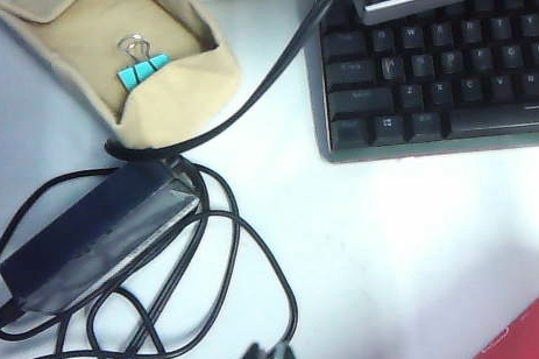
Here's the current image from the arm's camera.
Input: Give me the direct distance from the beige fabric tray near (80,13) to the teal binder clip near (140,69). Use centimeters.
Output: about 6.5 cm
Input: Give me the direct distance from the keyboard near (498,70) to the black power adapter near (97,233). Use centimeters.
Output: about 26.0 cm
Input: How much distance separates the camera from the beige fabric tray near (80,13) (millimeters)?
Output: about 367 mm
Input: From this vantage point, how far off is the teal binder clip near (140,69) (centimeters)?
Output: about 34.8 cm
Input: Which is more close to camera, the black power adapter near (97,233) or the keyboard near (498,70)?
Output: the black power adapter
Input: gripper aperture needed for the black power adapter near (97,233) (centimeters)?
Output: about 4.4 cm
